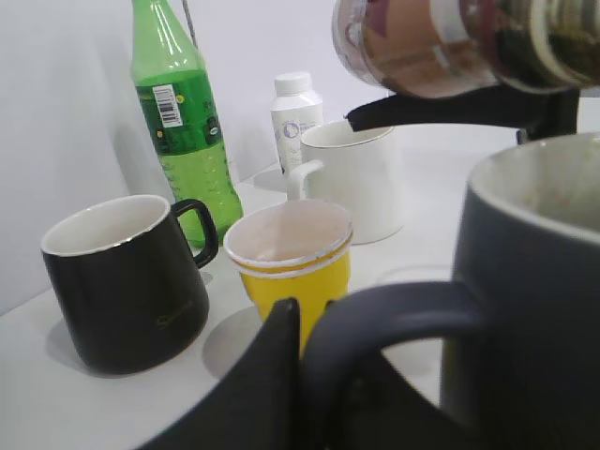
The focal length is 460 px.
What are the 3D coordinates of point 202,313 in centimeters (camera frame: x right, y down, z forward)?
(-6.8, 7.3, 32.0)

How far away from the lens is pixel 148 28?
1.237 feet

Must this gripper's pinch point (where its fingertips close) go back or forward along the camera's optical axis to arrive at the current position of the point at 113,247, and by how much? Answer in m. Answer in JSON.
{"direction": "forward", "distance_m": 0.146}

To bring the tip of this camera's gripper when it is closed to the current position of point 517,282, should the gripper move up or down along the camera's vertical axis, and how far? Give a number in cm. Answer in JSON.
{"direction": "up", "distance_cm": 2.3}

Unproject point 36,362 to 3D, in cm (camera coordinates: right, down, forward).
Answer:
(-18.5, 10.8, 32.6)

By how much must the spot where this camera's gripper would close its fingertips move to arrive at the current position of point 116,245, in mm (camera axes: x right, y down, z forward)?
(-108, -14, 146)

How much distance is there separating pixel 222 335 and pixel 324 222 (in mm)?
108

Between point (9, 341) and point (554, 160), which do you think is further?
point (9, 341)

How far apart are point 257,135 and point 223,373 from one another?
0.39 meters

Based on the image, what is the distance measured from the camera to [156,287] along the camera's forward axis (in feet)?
0.94

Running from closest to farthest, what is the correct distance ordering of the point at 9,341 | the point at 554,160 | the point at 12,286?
the point at 554,160 < the point at 9,341 < the point at 12,286

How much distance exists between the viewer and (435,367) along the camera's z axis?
0.26 meters

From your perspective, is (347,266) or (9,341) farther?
(9,341)

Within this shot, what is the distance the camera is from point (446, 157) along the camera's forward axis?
538 mm

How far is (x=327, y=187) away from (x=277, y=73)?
0.30 meters

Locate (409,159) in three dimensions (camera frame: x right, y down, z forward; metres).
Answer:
(0.130, -0.058, 0.552)

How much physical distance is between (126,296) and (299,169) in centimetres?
16.5

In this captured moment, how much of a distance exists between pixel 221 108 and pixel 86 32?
6.82 inches

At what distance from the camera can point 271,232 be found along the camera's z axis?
0.29 m

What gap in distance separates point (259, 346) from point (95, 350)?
240mm

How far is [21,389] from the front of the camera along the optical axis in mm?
302

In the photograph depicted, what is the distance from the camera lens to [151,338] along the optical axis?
0.29 m

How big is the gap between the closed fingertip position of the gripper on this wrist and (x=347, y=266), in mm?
136

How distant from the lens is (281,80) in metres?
0.50

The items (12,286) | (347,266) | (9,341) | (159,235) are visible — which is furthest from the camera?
(12,286)

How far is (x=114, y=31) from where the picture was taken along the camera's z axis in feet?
1.45

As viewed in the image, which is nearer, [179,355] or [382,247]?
[179,355]
